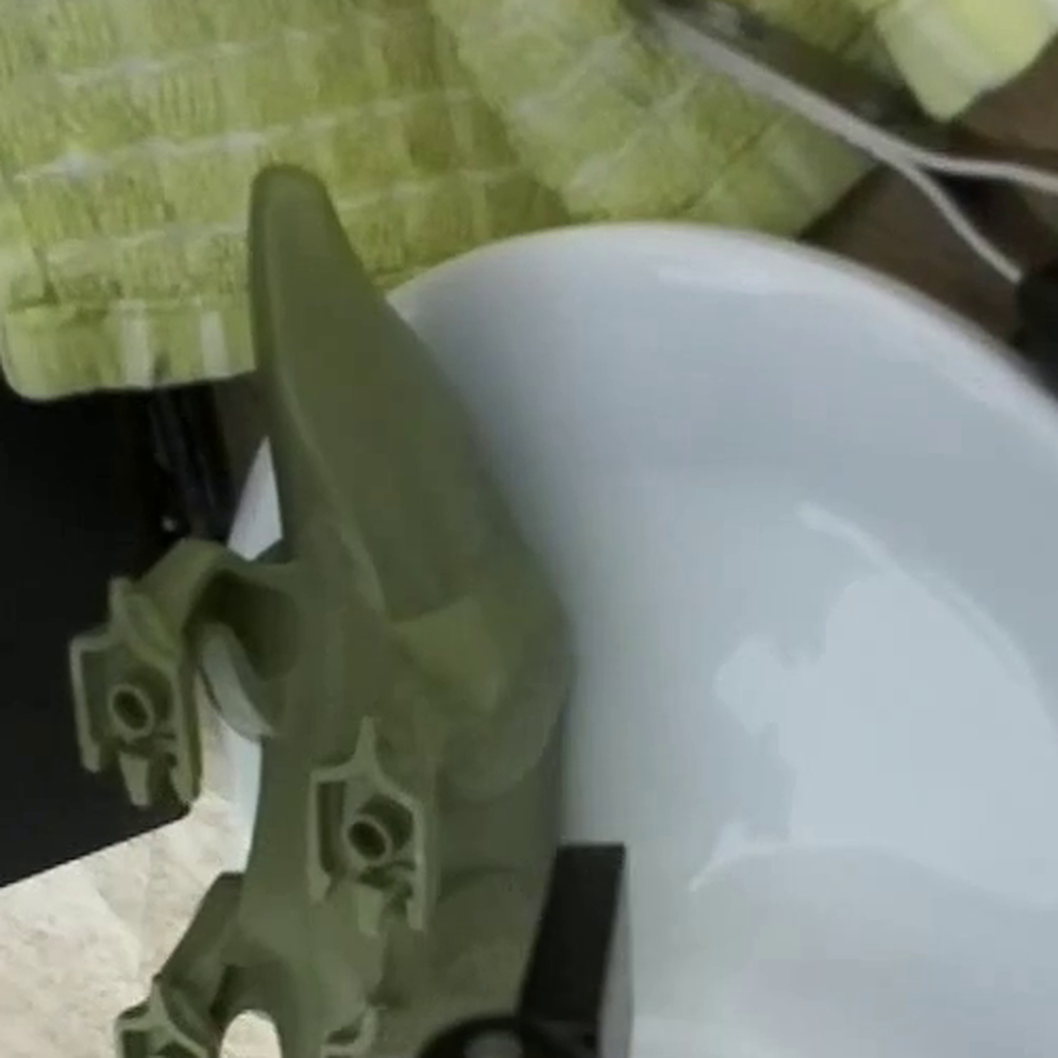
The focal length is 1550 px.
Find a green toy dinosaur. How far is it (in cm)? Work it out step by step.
Pixel: (374, 639)
Edges: (72, 663), (552, 600)
Size in pixels = sqrt((552 - 72)^2 + (663 - 600)^2) = 484 px
Actual size: about 5.8 cm
Distance = focal length * actual size / size in pixels = 1550 * 5.8 / 484 = 18.6 cm
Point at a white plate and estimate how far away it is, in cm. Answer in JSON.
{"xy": [945, 761], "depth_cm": 19.5}
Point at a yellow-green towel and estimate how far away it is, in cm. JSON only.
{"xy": [121, 70], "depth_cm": 17.1}
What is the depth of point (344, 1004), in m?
0.19
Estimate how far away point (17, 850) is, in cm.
21.7
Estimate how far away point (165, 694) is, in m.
0.18
